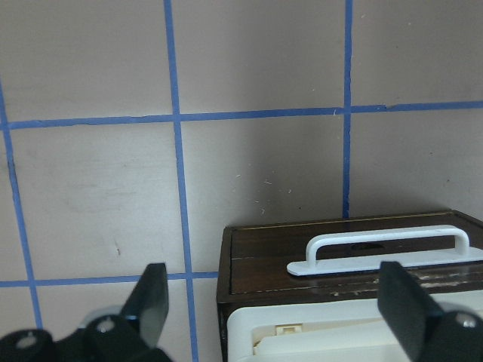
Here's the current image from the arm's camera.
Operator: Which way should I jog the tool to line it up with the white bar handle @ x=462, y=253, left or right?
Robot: Right.
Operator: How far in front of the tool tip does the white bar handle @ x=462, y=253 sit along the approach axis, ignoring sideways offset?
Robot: 0.19 m.
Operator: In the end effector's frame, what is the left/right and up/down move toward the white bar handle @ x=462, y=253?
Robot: Right: 0.20 m, down: 0.08 m.
